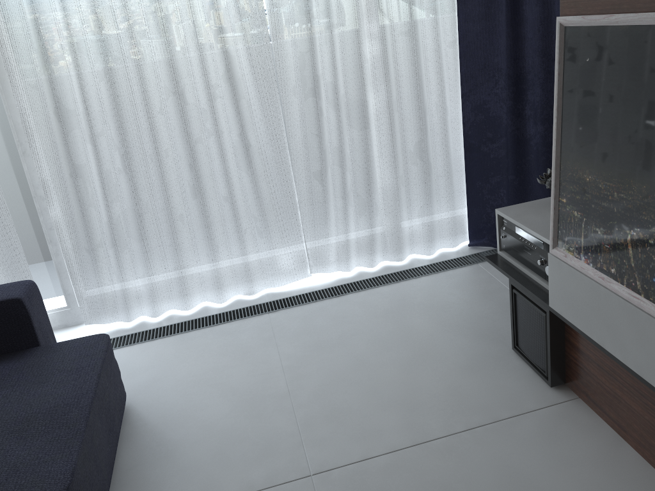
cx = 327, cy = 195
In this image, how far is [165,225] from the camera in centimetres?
267

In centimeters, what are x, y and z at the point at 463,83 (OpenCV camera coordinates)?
(67, -55, 280)

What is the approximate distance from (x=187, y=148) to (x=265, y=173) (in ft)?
1.28

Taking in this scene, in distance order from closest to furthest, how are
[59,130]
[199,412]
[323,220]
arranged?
1. [199,412]
2. [59,130]
3. [323,220]

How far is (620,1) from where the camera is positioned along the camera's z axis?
1.33 metres

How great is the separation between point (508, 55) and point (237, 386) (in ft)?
6.69

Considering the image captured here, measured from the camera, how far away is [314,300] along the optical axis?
2.72 meters

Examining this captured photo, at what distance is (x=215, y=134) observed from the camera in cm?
260

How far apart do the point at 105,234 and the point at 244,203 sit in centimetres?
66

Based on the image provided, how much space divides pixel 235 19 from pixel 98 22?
57 cm

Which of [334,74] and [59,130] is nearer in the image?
[59,130]

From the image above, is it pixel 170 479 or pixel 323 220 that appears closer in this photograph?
pixel 170 479

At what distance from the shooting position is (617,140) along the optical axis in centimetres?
140

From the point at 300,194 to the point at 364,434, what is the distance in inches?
49.6

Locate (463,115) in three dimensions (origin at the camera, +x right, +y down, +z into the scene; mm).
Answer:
(686, -402, 2850)

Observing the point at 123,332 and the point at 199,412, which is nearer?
the point at 199,412

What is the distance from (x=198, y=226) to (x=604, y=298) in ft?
5.95

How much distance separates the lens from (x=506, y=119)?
2.95 m

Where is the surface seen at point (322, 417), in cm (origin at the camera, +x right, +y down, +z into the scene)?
(-2, 76, 193)

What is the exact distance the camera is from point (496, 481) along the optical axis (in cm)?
158

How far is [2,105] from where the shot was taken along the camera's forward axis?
2524 mm

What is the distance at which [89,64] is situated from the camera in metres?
2.45

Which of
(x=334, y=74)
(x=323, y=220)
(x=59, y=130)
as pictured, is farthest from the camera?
(x=323, y=220)
